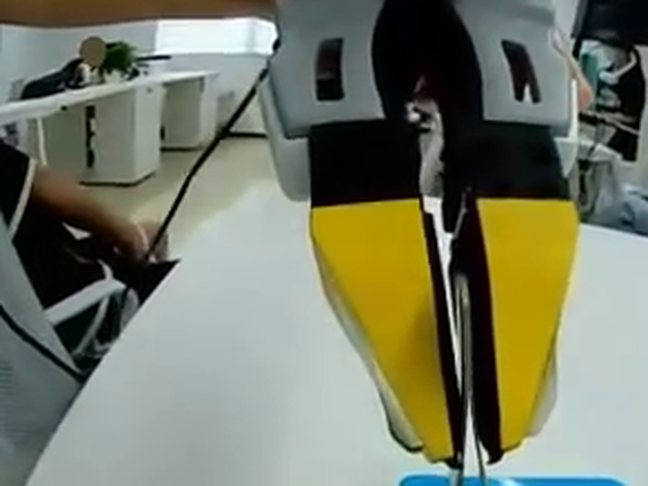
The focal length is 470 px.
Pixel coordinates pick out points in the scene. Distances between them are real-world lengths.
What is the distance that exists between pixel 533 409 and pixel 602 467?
0.867 ft

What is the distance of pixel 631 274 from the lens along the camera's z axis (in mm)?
579

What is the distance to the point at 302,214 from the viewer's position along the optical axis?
0.68 meters

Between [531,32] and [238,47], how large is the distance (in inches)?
187.99

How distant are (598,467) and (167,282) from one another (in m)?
0.43

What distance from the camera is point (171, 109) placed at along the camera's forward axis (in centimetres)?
394.8

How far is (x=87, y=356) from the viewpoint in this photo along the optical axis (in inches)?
30.82

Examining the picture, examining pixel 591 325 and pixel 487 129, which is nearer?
pixel 487 129

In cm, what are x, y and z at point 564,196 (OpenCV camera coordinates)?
(4.8, -1.1, 8.7)

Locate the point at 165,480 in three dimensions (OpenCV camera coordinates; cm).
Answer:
(-10.6, 13.3, 24.9)

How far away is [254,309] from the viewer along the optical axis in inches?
17.09

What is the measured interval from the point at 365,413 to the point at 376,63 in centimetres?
25.6

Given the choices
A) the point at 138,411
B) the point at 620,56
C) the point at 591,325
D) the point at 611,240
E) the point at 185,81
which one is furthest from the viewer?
the point at 185,81

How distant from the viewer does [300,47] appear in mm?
116

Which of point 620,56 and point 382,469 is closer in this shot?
point 382,469

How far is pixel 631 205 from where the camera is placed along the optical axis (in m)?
1.81

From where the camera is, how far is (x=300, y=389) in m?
0.33

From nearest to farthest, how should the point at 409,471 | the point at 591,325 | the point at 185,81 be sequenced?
the point at 409,471 → the point at 591,325 → the point at 185,81

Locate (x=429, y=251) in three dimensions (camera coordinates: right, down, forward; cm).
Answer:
(1.9, 0.2, 8.4)

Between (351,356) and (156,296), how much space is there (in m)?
0.21

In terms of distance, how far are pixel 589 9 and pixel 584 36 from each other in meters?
0.13

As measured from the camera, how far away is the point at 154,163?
11.594 feet

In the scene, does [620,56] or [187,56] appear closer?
[620,56]
